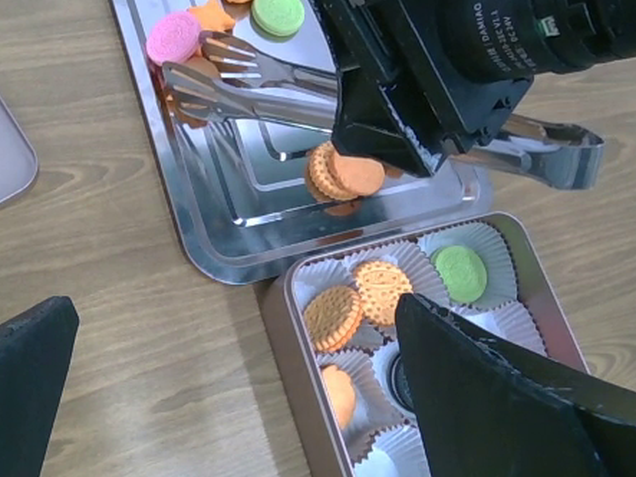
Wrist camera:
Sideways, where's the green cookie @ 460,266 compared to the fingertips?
Around 6.6 in to the right.
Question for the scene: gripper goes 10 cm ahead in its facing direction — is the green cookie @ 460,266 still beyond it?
Yes.
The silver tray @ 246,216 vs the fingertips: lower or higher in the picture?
The silver tray @ 246,216 is higher in the picture.
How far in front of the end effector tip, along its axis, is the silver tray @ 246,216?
It's 7.6 in.
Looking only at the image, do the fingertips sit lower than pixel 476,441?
No.
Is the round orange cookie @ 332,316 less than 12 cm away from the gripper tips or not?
No.
